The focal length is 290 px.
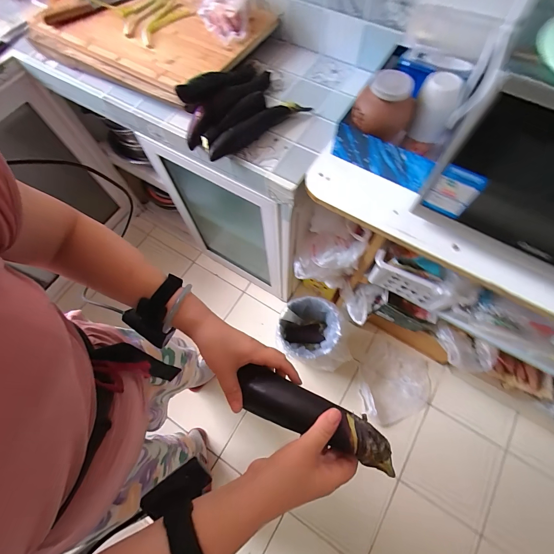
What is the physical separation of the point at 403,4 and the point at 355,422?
77.1cm

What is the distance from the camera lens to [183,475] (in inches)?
12.43

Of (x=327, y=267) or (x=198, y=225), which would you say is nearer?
(x=327, y=267)

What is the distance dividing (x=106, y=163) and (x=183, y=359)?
89.5 cm

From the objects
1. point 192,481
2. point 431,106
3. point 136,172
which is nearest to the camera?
point 192,481

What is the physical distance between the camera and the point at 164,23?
0.731 metres

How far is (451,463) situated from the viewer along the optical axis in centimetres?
107.7

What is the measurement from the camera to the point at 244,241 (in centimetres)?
102.0

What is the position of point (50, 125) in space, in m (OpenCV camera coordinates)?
(-0.766, -0.514, 0.989)

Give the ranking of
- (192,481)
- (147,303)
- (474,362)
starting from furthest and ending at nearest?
1. (474,362)
2. (147,303)
3. (192,481)

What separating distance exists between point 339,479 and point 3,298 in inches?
13.43

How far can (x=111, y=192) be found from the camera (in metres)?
1.224

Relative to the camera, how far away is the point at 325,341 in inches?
41.84

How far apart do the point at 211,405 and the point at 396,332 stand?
0.804 m

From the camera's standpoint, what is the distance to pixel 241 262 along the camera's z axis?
4.041 ft

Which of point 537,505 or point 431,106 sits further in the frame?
point 537,505

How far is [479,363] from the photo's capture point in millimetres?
938

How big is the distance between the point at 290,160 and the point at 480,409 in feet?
3.855

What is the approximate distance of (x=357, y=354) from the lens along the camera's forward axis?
1198 mm

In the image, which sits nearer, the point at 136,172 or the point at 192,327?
the point at 192,327

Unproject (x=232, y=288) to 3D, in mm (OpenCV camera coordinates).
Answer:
(-203, 55, 1345)

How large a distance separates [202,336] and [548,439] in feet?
4.726

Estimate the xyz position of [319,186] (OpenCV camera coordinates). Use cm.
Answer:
(8.9, -18.8, 60.7)
